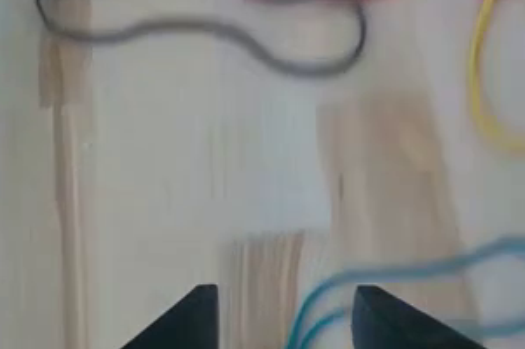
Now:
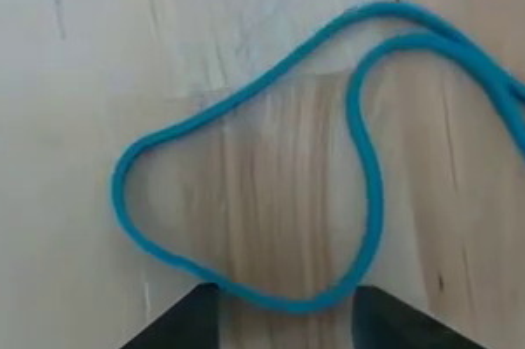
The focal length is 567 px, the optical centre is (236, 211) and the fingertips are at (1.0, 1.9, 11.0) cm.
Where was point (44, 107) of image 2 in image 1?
[160, 242]
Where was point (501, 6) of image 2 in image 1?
[402, 203]
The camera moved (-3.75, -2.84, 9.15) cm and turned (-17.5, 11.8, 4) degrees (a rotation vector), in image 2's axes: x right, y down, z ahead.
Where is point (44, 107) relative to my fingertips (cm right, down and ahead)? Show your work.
Match in image 1: (160, 242)
Lens distortion: small
Without the rotation = (160, 242) rotated by (17.5, -11.8, -4) degrees = (27, 72)
Disparity in y = 72 - 107 = -35 px
Pixels from centre = 72 - 211 = -139 px
Depth = (focal length * move down - pixels from centre * move ahead) / disparity = (567 * (-2.84) - (-139) * 9.15) / (-35) = (-1610.28 - (-1271.85)) / (-35) = -338.43 / (-35) = 9.7 cm
Right of the camera = (x - centre x) * depth / focal length = (44 - 236) * 9.7 / 567 = -3.3 cm
Down from the camera = (y - centre y) * depth / focal length = (107 - 211) * 9.7 / 567 = -1.8 cm
From the fingertips = (right, down, depth) - fingertips = (-3.3, -1.8, 9.7) - (1.0, 1.9, 11.0) = (-4.3, -3.7, -1.3) cm
Between the fingers? no
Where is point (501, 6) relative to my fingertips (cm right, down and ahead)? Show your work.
Match in image 1: (402, 203)
Lens distortion: small
Without the rotation = (402, 203) rotated by (17.5, -11.8, -4) degrees = (278, 19)
Disparity in x = 278 - 501 = -223 px
Pixels from centre = 278 - 236 = 42 px
Depth = (focal length * move right - pixels from centre * move ahead) / disparity = (567 * (-3.75) - 42 * 9.15) / (-223) = (-2126.25 - 384.3) / (-223) = -2510.55 / (-223) = 11.3 cm
Right of the camera = (x - centre x) * depth / focal length = (501 - 236) * 11.3 / 567 = 5.3 cm
Down from the camera = (y - centre y) * depth / focal length = (6 - 211) * 11.3 / 567 = -4.1 cm
From the fingertips = (right, down, depth) - fingertips = (5.3, -4.1, 11.3) - (1.0, 1.9, 11.0) = (4.3, -6.0, 0.3) cm
Between the fingers? no
